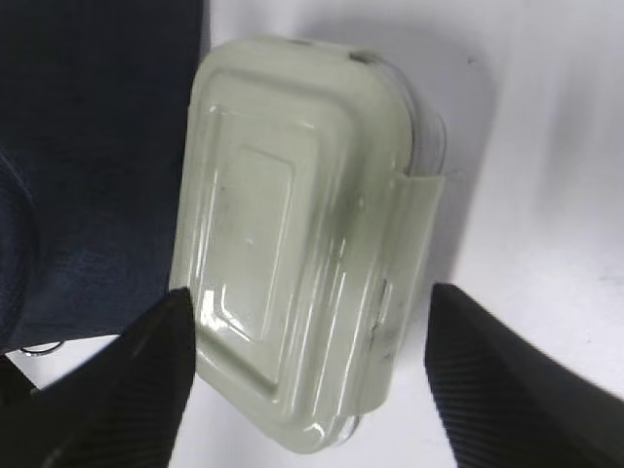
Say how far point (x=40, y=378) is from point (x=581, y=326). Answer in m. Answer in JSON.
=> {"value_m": 0.515}
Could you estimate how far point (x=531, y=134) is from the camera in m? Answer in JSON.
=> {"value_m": 0.159}
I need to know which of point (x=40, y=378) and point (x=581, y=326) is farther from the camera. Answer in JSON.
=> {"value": "point (x=40, y=378)"}
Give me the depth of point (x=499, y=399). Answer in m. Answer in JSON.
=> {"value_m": 0.080}
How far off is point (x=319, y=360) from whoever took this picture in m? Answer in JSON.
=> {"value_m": 0.158}
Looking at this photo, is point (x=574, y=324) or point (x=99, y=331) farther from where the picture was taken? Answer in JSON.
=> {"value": "point (x=99, y=331)"}
